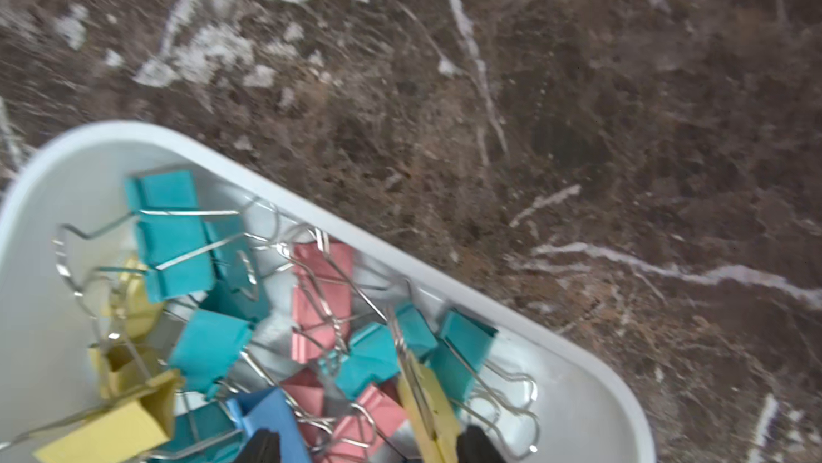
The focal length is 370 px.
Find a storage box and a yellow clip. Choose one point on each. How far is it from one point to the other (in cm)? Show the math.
Storage box: pixel (7, 261), depth ≈ 13.0 cm
Yellow clip: pixel (428, 422), depth ≈ 15.3 cm
Gap in the image plane ≈ 16.3 cm
Depth gap = 15.3 - 13.0 = 2.3 cm
Total distance = √(gap in the image plane² + depth gap²) = √(16.3² + 2.3²) = 16.5 cm
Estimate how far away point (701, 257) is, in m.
0.185
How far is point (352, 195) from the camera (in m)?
0.187
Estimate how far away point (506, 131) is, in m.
0.181
